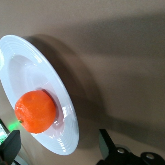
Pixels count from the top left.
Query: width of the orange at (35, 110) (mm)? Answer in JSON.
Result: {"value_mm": 66}
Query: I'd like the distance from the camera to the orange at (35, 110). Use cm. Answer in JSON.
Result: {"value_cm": 20.5}
